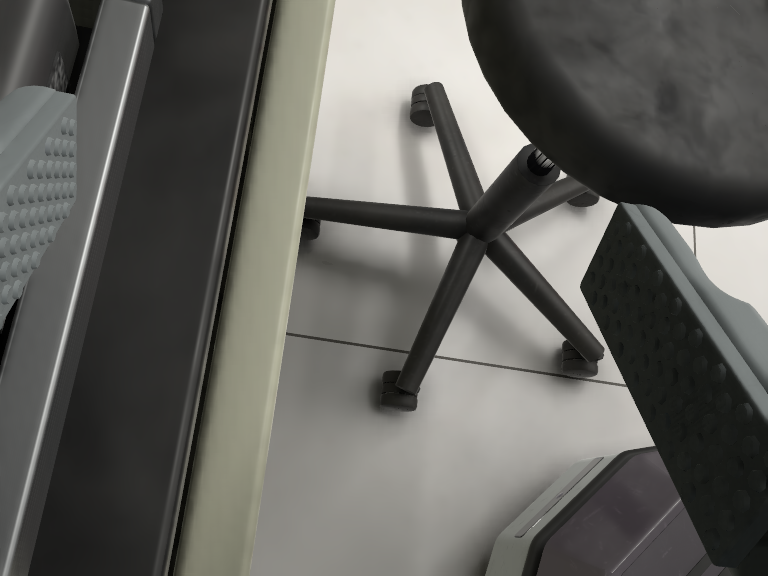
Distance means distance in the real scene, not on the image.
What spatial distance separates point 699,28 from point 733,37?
0.084 ft

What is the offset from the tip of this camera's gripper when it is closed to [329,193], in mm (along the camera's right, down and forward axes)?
(-70, -114, 867)

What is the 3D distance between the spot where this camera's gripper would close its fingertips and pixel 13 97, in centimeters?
6.2

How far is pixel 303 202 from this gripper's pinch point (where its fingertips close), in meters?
0.077

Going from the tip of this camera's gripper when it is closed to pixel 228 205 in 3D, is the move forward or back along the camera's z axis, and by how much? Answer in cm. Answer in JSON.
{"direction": "forward", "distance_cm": 4.7}

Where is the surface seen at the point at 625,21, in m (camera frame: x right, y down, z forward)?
(0.158, -0.175, 0.479)

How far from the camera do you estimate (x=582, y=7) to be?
474 mm

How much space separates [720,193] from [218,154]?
372 millimetres

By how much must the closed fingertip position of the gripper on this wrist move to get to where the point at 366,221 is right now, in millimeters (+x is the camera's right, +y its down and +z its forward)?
(-16, -66, 775)

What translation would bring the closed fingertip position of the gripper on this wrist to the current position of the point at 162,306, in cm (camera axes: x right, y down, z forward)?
(-4.9, 2.2, 3.5)

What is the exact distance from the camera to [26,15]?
0.537 ft

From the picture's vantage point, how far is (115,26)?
18.0cm

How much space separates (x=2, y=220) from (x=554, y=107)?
1.326 feet

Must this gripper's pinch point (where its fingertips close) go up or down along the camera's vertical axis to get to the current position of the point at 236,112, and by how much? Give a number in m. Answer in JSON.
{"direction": "up", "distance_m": 0.031}

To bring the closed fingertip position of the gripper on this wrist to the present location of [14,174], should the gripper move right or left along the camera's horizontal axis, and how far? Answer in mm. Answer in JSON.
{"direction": "left", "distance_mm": 47}

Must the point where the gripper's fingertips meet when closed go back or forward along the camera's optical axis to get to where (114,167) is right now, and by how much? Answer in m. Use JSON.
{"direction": "forward", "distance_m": 0.029}

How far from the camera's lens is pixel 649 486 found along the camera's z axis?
75.1 cm

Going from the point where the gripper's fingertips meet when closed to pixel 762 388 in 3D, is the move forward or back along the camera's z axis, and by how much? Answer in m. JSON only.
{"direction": "back", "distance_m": 0.041}

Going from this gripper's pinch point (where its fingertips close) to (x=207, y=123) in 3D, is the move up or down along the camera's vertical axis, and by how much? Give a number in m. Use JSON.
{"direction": "up", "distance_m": 0.027}

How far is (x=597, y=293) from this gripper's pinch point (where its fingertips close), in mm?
54
